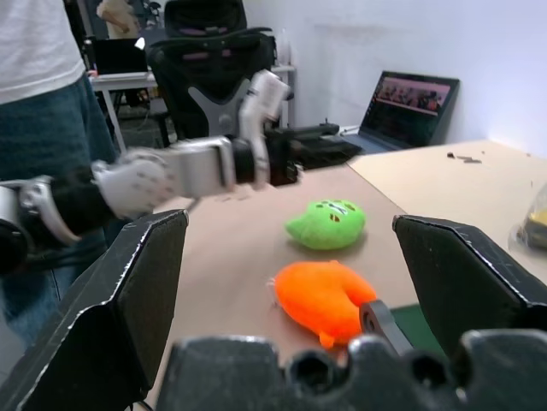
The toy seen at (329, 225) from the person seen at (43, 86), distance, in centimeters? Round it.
Taking depth into account, the toy seen at (329, 225) and the person seen at (43, 86) are 54 cm apart.
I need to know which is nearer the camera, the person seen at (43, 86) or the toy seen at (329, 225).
In the depth comparison of the person seen at (43, 86) and the toy seen at (329, 225), the closer one is the toy.
